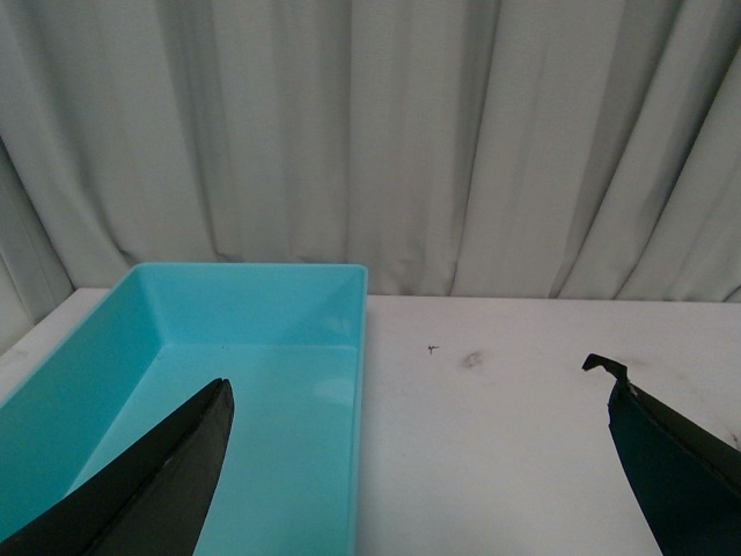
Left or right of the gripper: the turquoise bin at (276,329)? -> left
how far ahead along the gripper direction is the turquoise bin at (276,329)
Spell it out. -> thirty-four centimetres
